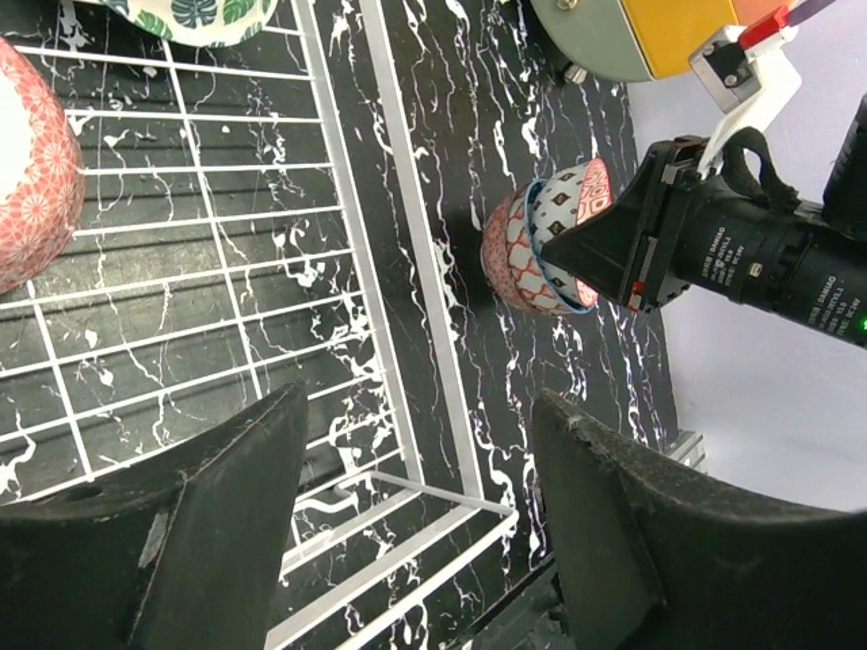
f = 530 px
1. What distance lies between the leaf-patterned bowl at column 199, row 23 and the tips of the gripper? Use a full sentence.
The distance separating the leaf-patterned bowl at column 199, row 23 from the fingertips is 22.8 cm.
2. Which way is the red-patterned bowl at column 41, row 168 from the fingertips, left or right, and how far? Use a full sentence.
The lateral shift required before the jaws line up with the red-patterned bowl at column 41, row 168 is 13.7 cm to the left.
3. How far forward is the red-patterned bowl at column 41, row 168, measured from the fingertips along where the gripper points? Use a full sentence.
Along the gripper's pointing direction, the red-patterned bowl at column 41, row 168 lies ahead of the fingertips by 8.3 cm.
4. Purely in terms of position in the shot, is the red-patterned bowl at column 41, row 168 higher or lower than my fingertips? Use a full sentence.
The red-patterned bowl at column 41, row 168 is higher in the shot.
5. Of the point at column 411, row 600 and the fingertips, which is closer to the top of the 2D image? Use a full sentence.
The fingertips are nearer the top of the 2D image than the point at column 411, row 600.
